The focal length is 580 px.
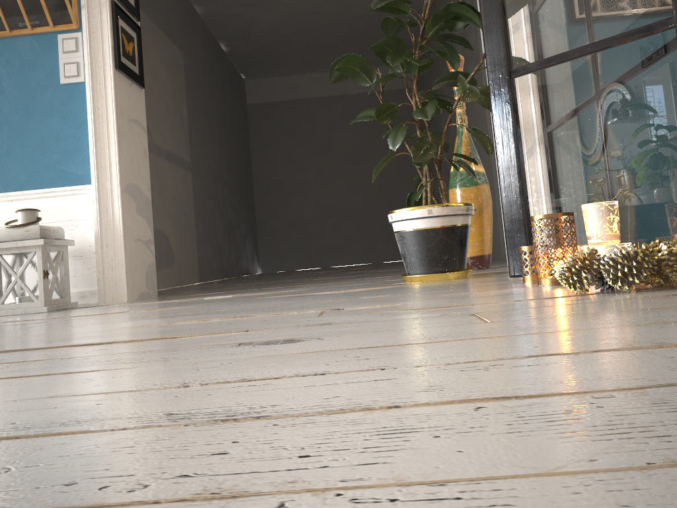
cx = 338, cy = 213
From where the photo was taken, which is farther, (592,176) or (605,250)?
(592,176)

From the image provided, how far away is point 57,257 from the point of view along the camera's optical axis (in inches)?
108

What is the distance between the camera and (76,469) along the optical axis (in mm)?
382

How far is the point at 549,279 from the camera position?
1.51 metres

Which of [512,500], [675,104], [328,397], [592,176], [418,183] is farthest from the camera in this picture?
[418,183]

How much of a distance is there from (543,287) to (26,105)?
8.82ft

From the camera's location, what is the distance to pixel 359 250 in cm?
884

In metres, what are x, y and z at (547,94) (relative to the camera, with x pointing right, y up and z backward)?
(0.64, 0.36, -1.79)

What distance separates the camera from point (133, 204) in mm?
3048

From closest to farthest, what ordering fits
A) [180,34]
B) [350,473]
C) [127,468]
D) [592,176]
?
[350,473] < [127,468] < [592,176] < [180,34]

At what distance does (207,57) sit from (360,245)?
141 inches

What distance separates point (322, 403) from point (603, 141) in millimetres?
1446

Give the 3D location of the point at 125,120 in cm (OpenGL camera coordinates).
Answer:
(-111, 49, -304)

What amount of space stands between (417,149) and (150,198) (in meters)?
1.71

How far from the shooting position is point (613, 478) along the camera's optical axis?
293 millimetres

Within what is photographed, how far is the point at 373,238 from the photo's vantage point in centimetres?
884

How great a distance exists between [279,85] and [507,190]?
7585mm

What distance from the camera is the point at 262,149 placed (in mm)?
9018

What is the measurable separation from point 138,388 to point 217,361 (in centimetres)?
15

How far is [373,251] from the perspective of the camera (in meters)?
8.83

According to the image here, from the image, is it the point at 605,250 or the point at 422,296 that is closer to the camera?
the point at 605,250

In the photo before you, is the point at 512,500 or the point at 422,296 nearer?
the point at 512,500

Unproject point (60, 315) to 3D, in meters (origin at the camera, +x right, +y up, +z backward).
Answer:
(-1.03, -0.38, -2.17)
